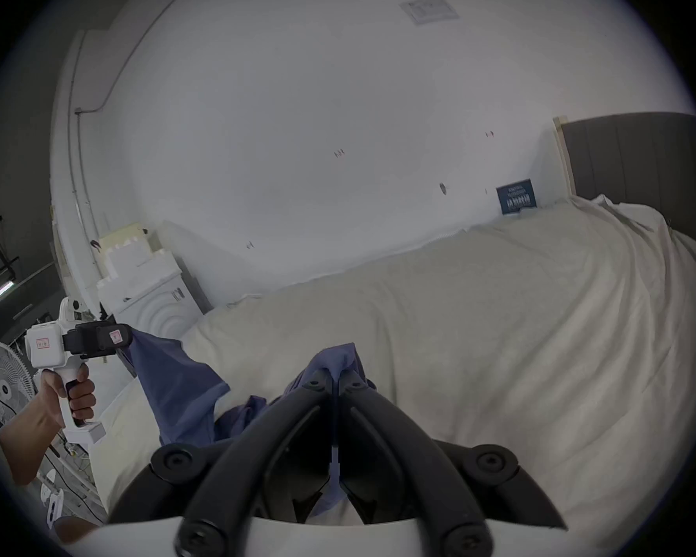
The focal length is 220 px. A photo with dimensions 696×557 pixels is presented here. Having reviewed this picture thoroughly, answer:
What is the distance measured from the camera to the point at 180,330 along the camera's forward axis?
110.0 centimetres

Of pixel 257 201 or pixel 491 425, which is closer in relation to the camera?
pixel 491 425

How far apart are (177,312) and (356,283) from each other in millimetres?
1173

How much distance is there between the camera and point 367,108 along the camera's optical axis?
0.71m

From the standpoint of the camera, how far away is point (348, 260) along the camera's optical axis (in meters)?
1.00

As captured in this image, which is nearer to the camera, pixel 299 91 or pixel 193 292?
pixel 299 91

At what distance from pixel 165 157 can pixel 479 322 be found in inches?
70.37

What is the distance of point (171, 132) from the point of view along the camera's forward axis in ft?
2.95

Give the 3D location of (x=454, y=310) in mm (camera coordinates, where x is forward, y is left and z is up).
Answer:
(387, -201, -60)

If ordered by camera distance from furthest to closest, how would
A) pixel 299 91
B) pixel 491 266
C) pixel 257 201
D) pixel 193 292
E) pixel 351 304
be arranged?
pixel 193 292 → pixel 257 201 → pixel 299 91 → pixel 351 304 → pixel 491 266

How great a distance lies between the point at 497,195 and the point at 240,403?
1064mm

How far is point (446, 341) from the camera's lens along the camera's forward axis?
0.33 m

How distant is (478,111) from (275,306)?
1.10m

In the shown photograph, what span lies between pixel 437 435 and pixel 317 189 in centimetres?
92.5

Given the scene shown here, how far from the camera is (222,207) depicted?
41.39 inches

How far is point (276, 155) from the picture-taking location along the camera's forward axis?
0.87 meters

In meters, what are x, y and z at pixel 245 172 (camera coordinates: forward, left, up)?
(0.935, 0.497, 0.522)

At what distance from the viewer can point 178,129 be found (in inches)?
34.80

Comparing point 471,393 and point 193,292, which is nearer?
point 471,393

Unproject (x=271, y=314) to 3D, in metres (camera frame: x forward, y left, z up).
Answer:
(0.757, 0.270, -0.129)

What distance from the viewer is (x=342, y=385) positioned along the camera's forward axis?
90 mm

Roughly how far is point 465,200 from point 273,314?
849 millimetres

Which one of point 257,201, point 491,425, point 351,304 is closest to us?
point 491,425
